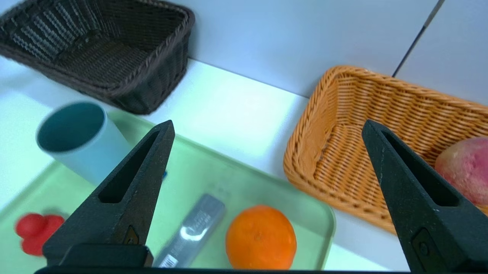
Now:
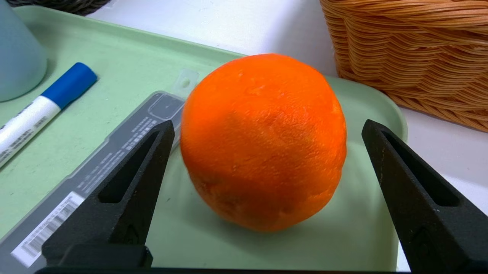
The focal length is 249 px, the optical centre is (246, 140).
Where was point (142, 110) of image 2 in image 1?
[198, 205]
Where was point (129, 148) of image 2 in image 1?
[193, 230]
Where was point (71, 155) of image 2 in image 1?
[159, 228]
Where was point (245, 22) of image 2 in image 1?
[256, 126]
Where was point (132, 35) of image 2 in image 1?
[184, 139]
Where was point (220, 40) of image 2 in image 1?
[239, 142]
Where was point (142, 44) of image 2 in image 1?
[191, 146]
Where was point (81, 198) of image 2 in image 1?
[173, 258]
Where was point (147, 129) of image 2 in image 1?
[201, 218]
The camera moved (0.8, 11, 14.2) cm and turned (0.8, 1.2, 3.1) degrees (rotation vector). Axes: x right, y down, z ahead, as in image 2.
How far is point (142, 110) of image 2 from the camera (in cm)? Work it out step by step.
Same point in image 1: (198, 205)
Lens distortion: small
With the camera's turn undone = (198, 205) rotated by (-0.8, -1.2, -3.1) degrees = (196, 212)
Shift in y = 212 - 110 = 102 px
Pixels from centre = 212 - 140 = 72 px
Depth = (focal length × move down - pixels from centre × move ahead) / shift = (249 × 11 - 72 × 14.2) / 102 = (2739 - 1022.4) / 102 = 1716.6 / 102 = 16.8 cm
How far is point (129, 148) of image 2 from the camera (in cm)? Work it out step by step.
Same point in image 1: (193, 230)
Lens distortion: small
With the camera's turn undone = (193, 230) rotated by (-0.8, -1.2, -3.1) degrees = (192, 237)
Shift in y = 237 - 148 = 89 px
Pixels from centre = 237 - 140 = 97 px
Depth = (focal length × move down - pixels from centre × move ahead) / shift = (249 × 11 - 97 × 14.2) / 89 = (2739 - 1377.4) / 89 = 1361.6 / 89 = 15.3 cm
